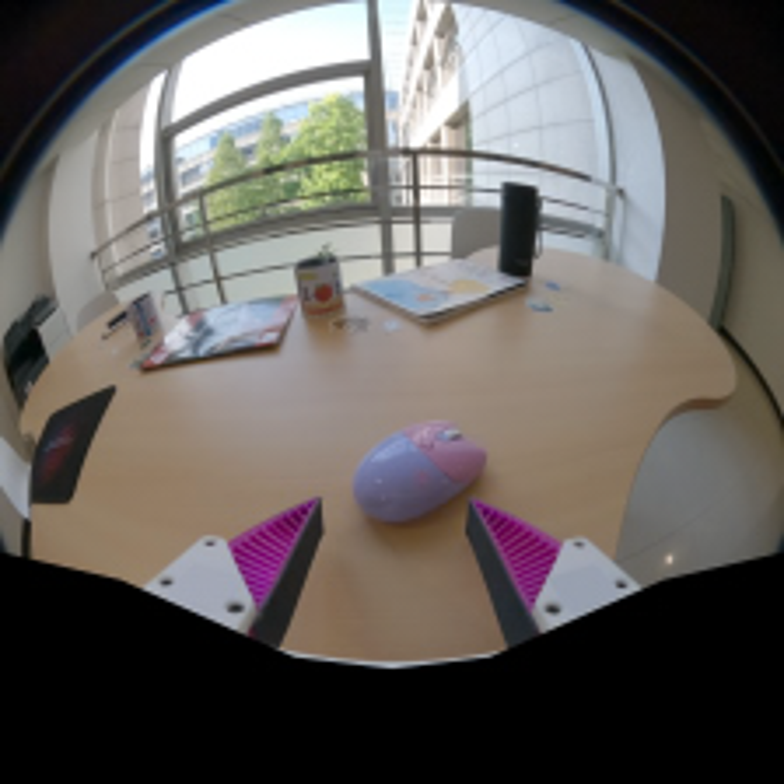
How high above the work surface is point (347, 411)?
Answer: It's 0.0 centimetres up.
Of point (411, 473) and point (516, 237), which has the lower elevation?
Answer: Point (411, 473) is lower.
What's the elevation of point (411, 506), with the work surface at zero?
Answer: It's 2.2 centimetres up.
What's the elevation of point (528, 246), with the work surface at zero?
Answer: It's 7.3 centimetres up.
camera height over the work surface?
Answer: The camera is at 19.7 centimetres.
